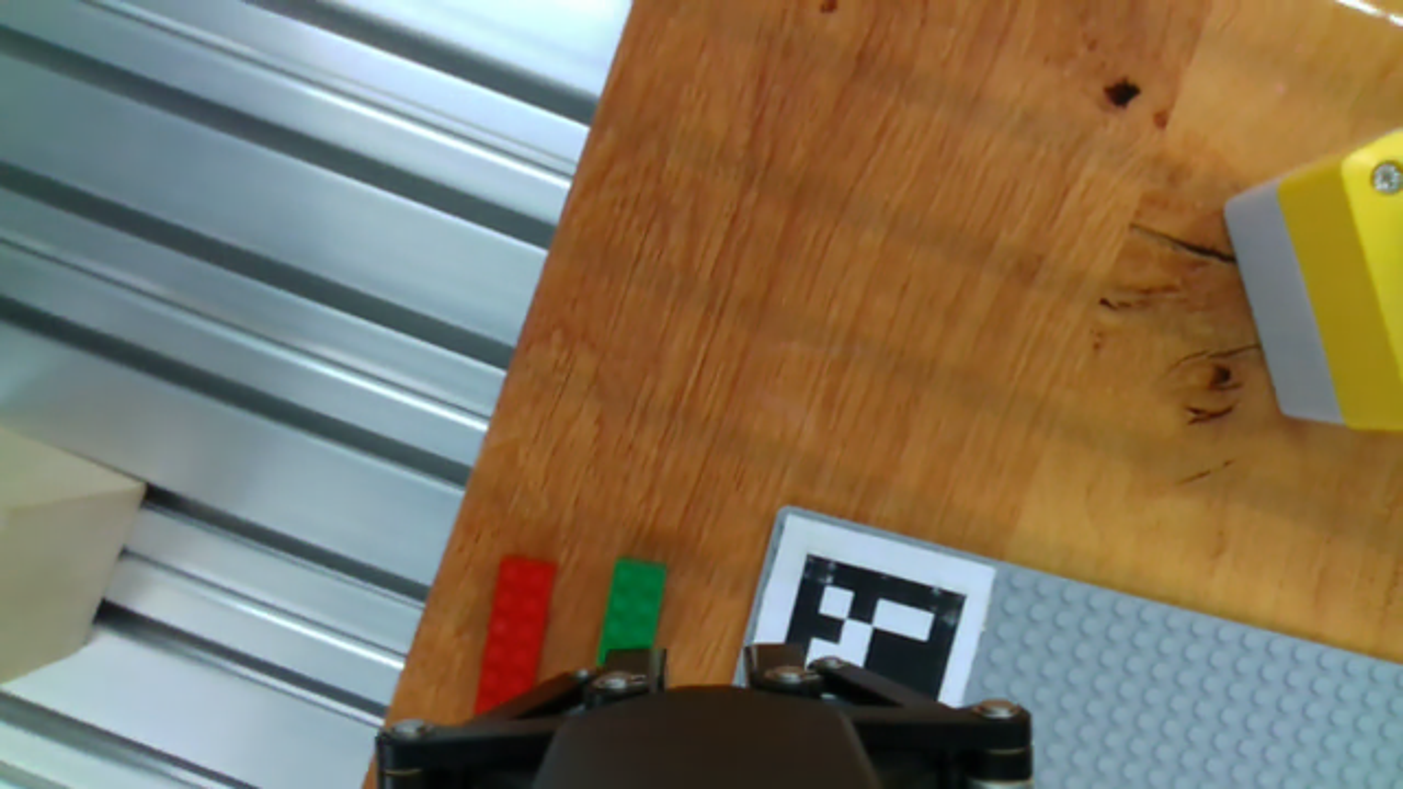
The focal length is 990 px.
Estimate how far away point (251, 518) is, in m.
0.314
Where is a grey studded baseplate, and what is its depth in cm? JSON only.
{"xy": [1187, 700], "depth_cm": 30.3}
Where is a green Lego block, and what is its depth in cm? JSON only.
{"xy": [641, 577], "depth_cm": 30.0}
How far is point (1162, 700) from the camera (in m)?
0.303
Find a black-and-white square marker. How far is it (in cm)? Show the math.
Location: (873, 601)
Edge pixels: (767, 571), (976, 637)
Apparent size = √((976 - 767)² + (637 - 571)²) = 219 px
True size ≈ 6.7 cm
Distance from the camera = focal length · true size / apparent size = 990 · 6.7 / 219 = 30.3 cm
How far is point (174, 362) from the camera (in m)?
0.313
